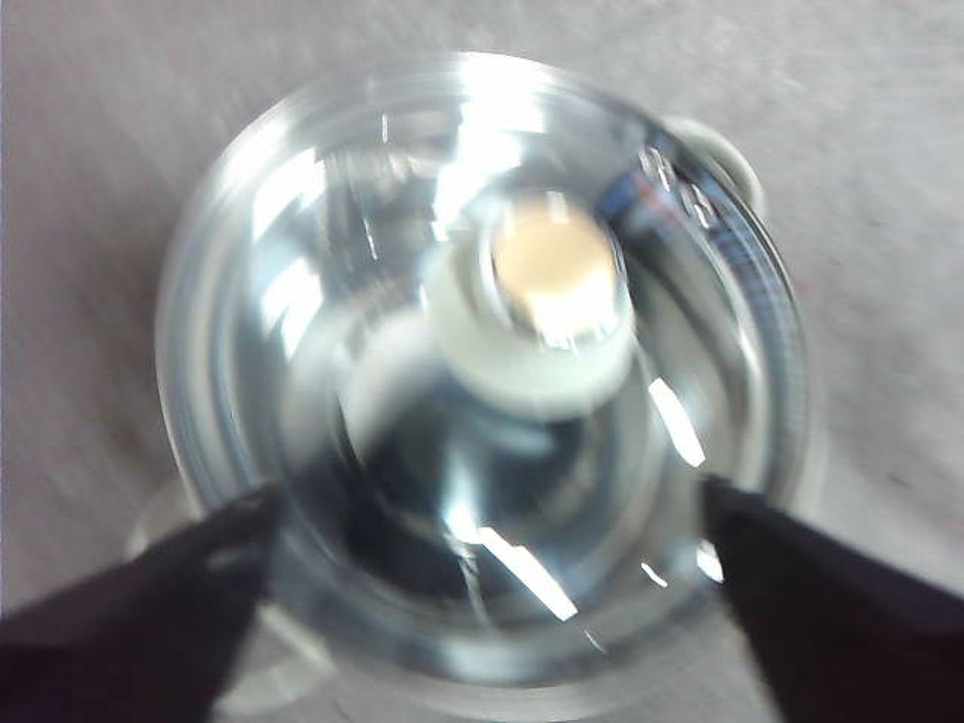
(1) To get my fingers lined up with the lid at (x=470, y=309), which way and how far do I move sideways?
Solution: 0.7 centimetres to the left
(2) In its own camera frame, must the tool tip rise or drop to point straight at the lid at (x=470, y=309)?
Solution: up
(3) In gripper-forward terms, how far away is the lid at (x=470, y=309) from the tips?
Solution: 8.7 centimetres
